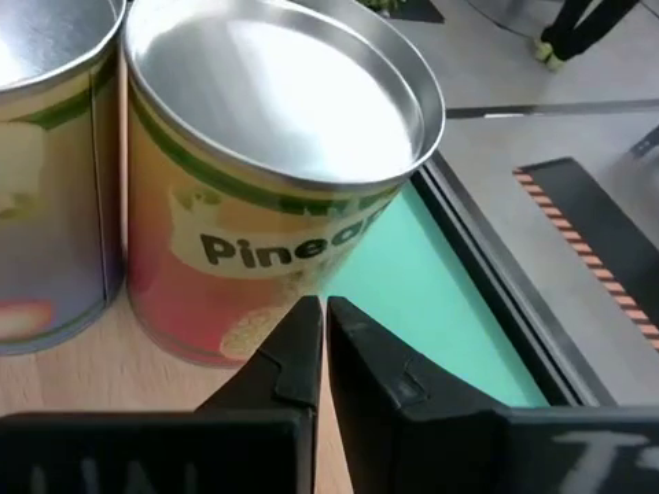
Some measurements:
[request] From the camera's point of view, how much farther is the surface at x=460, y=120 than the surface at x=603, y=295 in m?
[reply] about 0.33 meters
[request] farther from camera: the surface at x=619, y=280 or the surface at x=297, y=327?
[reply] the surface at x=619, y=280
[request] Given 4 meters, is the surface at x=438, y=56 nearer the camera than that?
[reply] yes
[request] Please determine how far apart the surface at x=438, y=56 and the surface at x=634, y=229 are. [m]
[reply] about 1.28 meters
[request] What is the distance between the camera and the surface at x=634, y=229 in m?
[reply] about 2.18 meters
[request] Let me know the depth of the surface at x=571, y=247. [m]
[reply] about 1.93 meters
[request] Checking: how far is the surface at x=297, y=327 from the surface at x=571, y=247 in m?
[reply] about 2.10 meters
